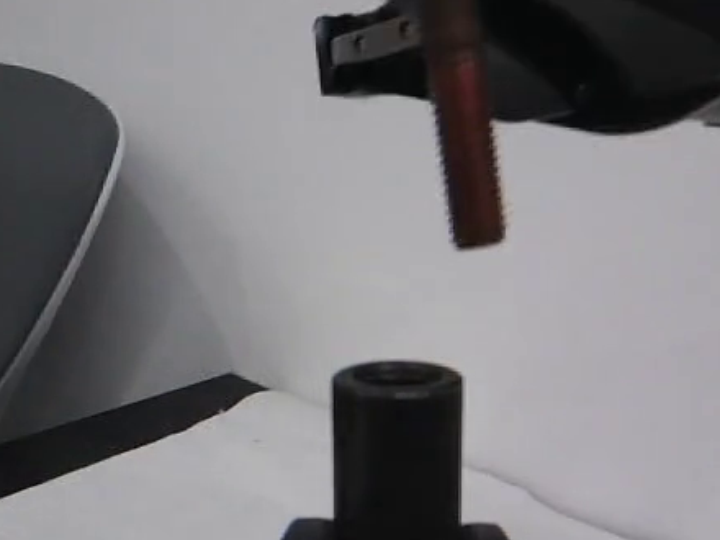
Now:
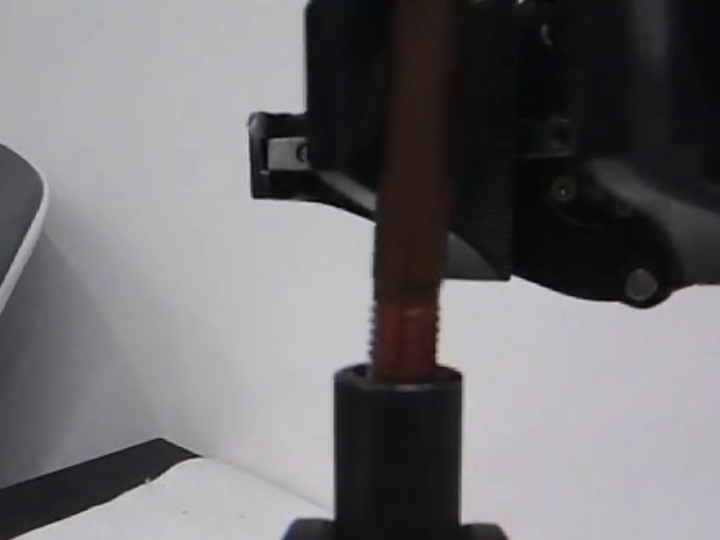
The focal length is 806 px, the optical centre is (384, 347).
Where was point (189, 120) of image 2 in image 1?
[251, 51]
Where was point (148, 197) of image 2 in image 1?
[213, 132]
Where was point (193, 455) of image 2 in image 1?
[262, 388]
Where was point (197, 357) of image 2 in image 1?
[265, 292]
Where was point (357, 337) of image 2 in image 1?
[423, 268]
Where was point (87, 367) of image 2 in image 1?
[161, 305]
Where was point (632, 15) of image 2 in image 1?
moved
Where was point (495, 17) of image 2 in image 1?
moved
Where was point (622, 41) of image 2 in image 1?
moved
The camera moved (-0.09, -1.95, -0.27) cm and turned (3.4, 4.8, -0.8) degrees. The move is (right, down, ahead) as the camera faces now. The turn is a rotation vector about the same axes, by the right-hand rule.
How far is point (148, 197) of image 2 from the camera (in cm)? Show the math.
In image 1: (213, 132)
Lens distortion: small
With the camera's turn undone = (213, 132) rotated by (-3.4, -4.8, 0.8) degrees = (147, 176)
Shift in y = 176 - 197 = -21 px
Pixels from centre = 176 - 347 = -171 px
Depth = (focal length × move down - pixels from centre × move ahead) / shift = (806 × (-1.95) - (-171) × (-0.27)) / (-21) = (-1571.7 - 46.17) / (-21) = -1617.87 / (-21) = 77.0 cm
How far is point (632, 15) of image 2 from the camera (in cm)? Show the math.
In image 1: it moved, so can't triangulate
Depth ≈ 8.8 cm
